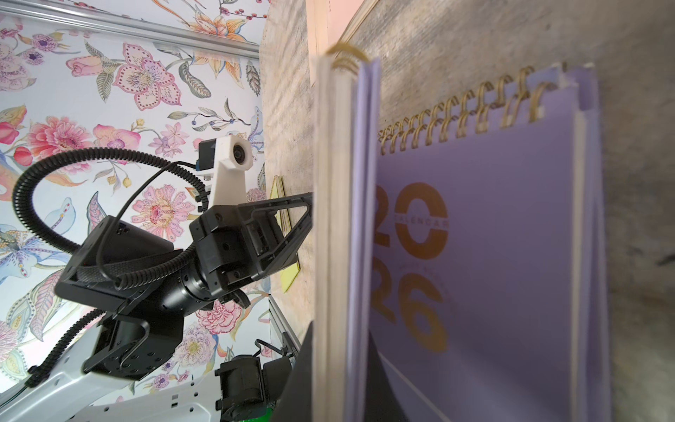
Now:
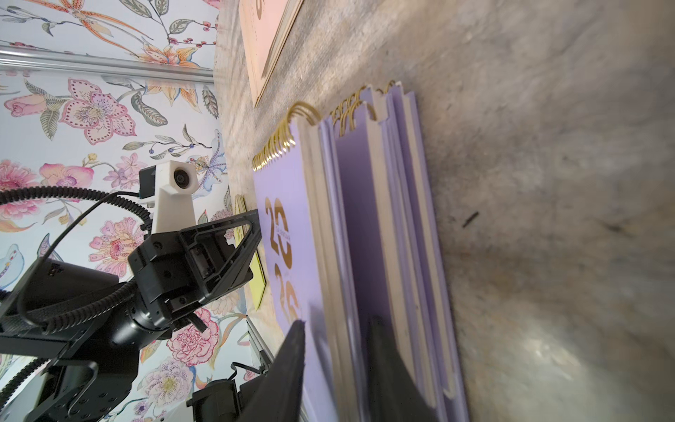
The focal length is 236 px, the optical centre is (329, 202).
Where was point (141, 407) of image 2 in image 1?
[168, 364]
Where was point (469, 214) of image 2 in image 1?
[672, 250]
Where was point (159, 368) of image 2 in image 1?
[186, 332]
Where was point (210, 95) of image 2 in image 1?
[254, 71]
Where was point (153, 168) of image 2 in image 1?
[213, 141]
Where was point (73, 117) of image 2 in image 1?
[125, 82]
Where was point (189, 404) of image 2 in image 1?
[217, 374]
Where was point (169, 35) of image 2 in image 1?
[221, 4]
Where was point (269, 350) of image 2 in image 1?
[294, 333]
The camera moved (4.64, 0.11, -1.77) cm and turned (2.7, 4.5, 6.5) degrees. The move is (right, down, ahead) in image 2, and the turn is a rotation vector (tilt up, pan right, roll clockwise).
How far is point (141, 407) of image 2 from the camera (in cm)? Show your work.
Match in image 1: (168, 364)
Lens distortion: small, but non-square pixels can throw off triangulation
Depth ≈ 63.2 cm
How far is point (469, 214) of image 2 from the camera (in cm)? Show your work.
Match in image 1: (672, 250)
Lens distortion: small
With the camera's turn undone = (672, 250) rotated by (-2.7, -4.5, -6.5) degrees = (625, 222)
Parallax in x = 625 − 469 = 156 px
Pixels from centre = 625 − 329 = 296 px
Depth = (focal length × move right − pixels from centre × move ahead) ÷ parallax = (236 × 4.64 − 296 × (-1.77)) ÷ 156 = (1095.04 − (-523.92)) ÷ 156 = 1618.96 ÷ 156 = 10.4 cm
